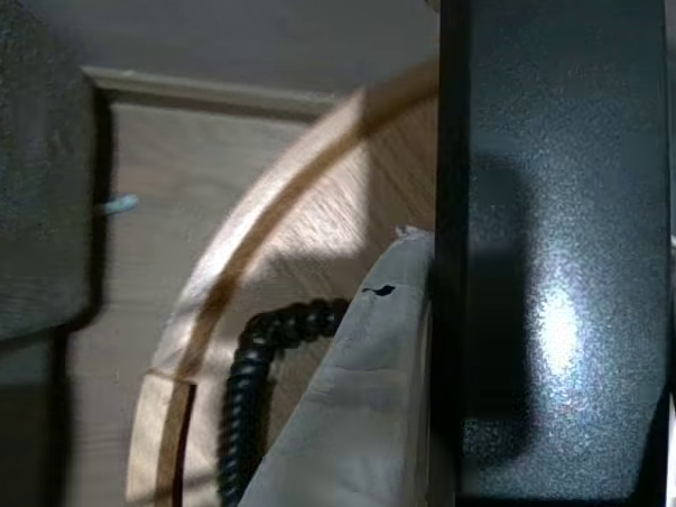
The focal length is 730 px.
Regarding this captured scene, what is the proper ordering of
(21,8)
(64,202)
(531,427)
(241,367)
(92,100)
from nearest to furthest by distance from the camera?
(531,427) < (241,367) < (21,8) < (64,202) < (92,100)

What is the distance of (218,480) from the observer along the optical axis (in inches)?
12.10

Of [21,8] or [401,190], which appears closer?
[401,190]

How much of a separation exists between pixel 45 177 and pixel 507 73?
2.060 ft

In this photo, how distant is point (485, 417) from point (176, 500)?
0.814 feet

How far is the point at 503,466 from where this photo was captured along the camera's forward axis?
0.088 m

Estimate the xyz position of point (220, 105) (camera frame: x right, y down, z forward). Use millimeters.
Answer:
(-129, -171, 913)

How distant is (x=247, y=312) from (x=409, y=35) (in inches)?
15.26

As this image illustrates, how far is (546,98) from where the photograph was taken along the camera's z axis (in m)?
0.097

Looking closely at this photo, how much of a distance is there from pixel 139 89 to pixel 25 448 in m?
0.397

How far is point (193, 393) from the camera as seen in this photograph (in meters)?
0.313

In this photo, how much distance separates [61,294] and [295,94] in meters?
0.324

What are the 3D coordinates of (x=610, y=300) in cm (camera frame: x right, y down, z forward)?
(3.6, 0.6, 9.1)

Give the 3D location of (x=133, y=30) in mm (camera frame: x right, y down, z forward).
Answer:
(-168, -191, 687)

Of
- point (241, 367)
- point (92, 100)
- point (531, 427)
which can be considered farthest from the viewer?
point (92, 100)

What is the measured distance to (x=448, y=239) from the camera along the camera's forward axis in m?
0.100

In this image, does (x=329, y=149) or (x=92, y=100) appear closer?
(x=329, y=149)

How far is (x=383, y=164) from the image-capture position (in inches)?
12.69

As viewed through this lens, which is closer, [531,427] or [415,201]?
[531,427]

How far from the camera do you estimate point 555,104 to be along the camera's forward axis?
9.7cm

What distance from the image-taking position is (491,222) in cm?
9.4

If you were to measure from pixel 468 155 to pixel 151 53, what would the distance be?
2.322 feet

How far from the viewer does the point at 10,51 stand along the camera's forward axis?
0.579 meters
